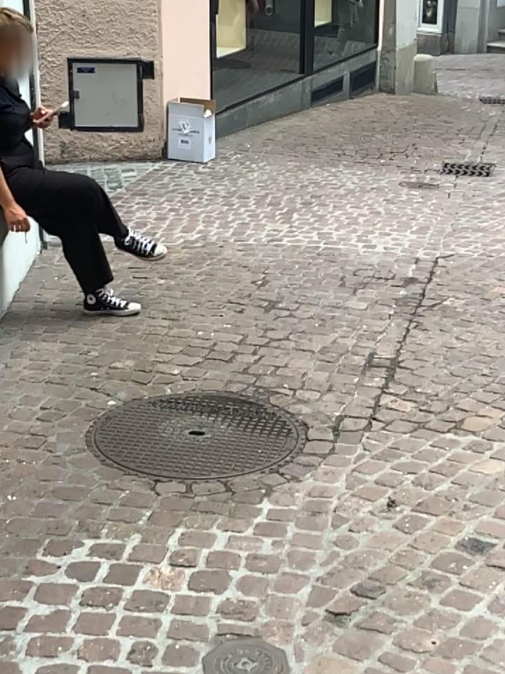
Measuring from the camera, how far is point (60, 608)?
9.58ft

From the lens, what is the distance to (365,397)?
14.0 feet

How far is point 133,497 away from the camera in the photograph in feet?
11.6

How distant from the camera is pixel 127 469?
3.71m

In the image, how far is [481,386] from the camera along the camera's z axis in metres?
4.30

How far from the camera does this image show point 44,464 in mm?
3734

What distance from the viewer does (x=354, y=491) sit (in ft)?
11.6
